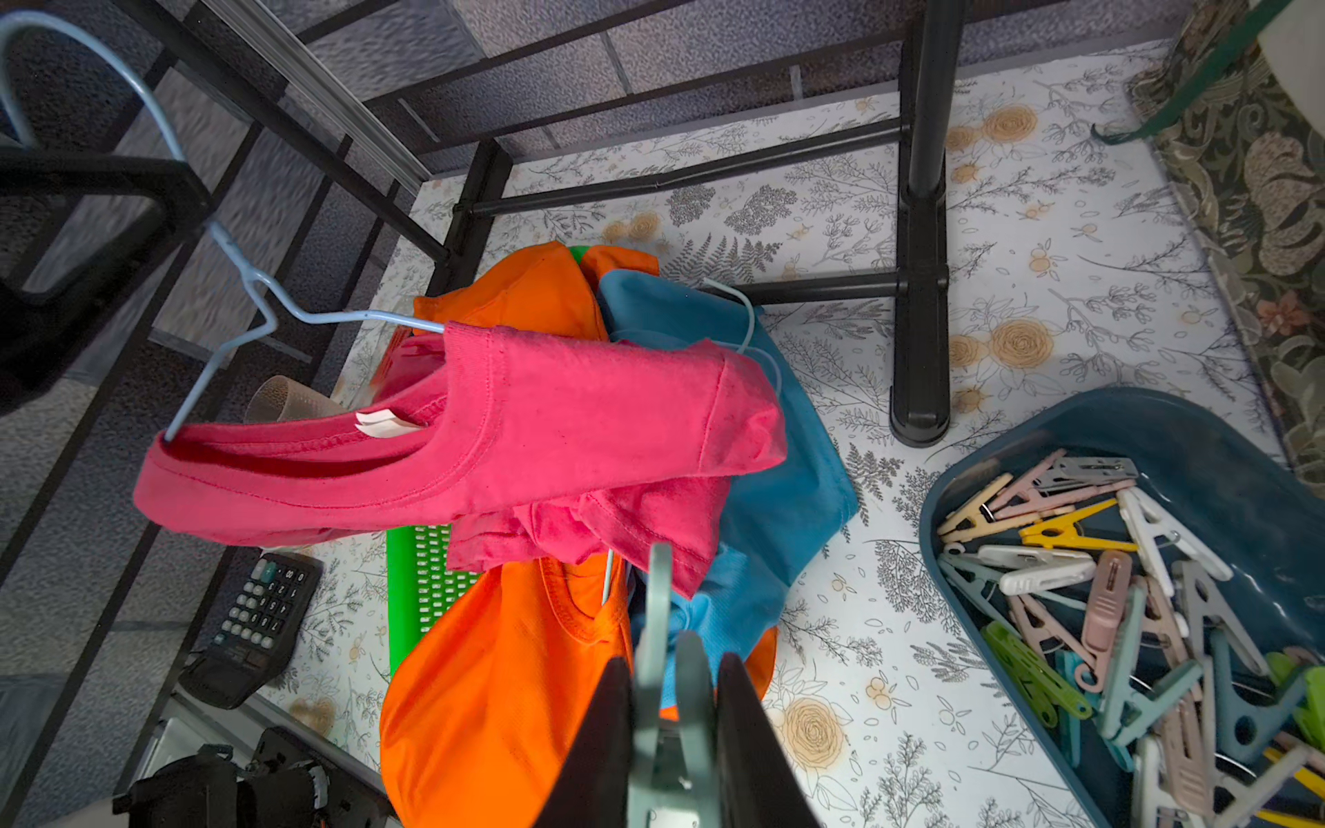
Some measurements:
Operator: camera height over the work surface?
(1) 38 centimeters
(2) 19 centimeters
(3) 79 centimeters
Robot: (1)
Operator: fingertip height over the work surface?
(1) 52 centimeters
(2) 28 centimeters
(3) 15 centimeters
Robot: (2)
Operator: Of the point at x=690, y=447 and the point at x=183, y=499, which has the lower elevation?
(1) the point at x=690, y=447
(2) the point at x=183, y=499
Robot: (1)
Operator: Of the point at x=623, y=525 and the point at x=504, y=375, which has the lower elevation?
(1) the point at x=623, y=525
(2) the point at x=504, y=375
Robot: (1)
